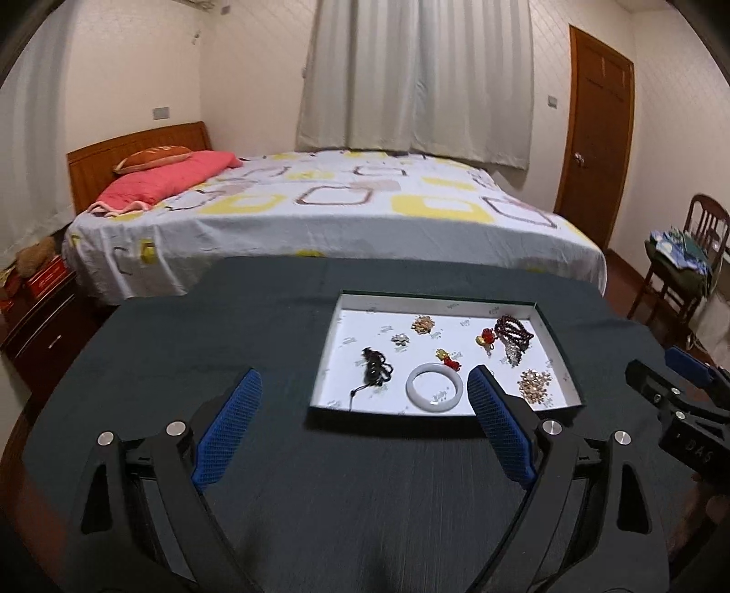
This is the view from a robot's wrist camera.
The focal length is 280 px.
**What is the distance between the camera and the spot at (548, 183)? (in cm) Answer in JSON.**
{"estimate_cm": 178}

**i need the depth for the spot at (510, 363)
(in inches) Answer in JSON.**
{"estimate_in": 14}

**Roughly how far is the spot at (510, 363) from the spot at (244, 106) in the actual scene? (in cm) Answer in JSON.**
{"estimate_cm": 230}

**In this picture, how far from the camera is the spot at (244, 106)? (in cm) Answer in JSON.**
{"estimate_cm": 165}

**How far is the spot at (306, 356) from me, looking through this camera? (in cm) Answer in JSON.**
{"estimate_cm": 36}

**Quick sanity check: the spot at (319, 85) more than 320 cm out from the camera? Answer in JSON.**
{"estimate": false}

